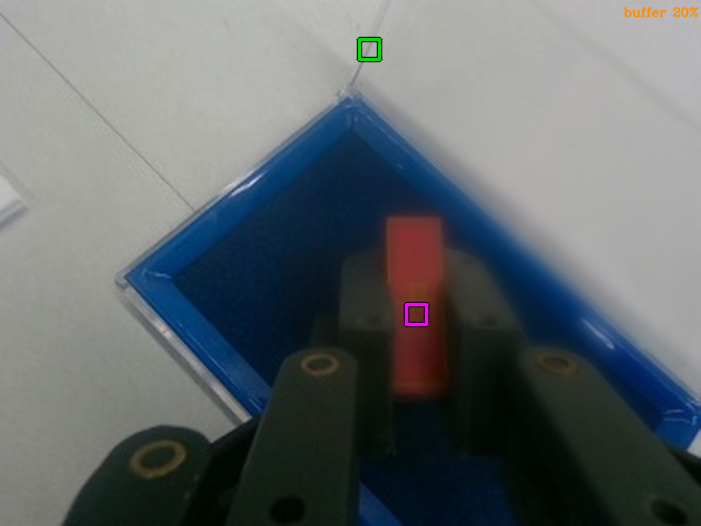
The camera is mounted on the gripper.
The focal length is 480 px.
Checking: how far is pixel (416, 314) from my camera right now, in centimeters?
About 8.9 centimetres.
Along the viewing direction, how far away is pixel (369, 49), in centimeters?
Close to 16.9 centimetres.
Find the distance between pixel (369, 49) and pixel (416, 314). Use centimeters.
The distance is about 11.8 centimetres.
